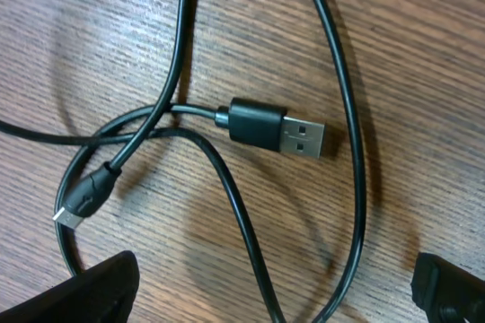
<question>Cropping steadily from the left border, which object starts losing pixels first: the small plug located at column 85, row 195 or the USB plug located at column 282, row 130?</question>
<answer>the small plug</answer>
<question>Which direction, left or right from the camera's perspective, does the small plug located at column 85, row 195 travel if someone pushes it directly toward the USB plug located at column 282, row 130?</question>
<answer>right</answer>
